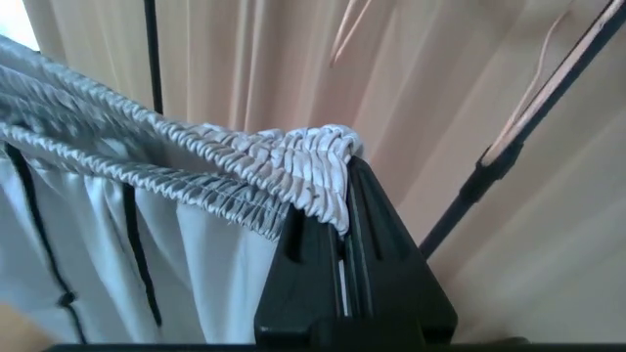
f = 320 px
Q: what is distance of pixel column 273, row 15 to the camera
A: 627mm
Q: Which one is farther, camera-wise: pixel column 486, row 256 or pixel column 471, row 112?
A: pixel column 486, row 256
Q: depth of pixel column 320, row 115
A: 708mm
Q: How much distance separates the camera from pixel column 569, row 314?
A: 703mm
